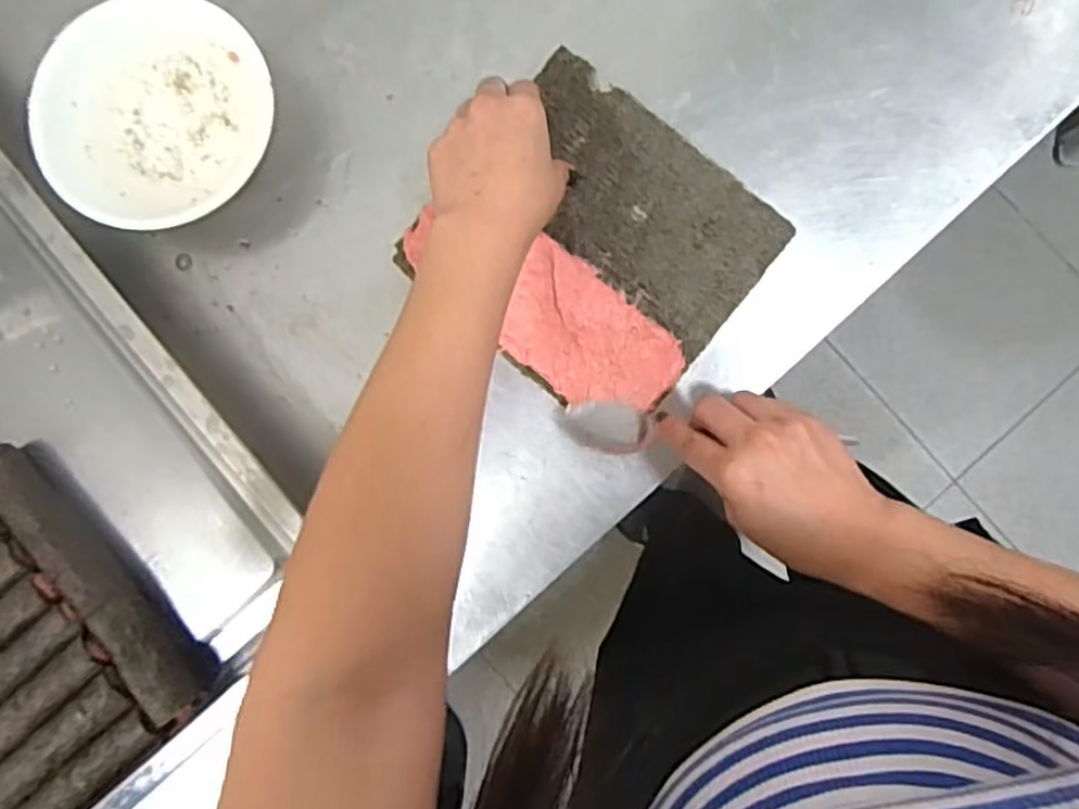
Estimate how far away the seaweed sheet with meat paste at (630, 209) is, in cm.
47.3
